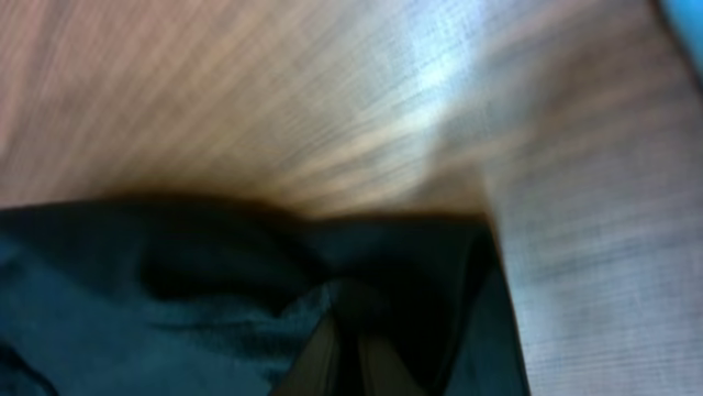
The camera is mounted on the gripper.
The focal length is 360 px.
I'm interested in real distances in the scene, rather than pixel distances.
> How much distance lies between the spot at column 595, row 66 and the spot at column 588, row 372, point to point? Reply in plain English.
Roughly 4.1 inches in a straight line.
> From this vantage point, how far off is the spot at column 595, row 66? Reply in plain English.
Close to 3.7 inches.
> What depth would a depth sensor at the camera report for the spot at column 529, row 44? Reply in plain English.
Depth: 3.8 inches.
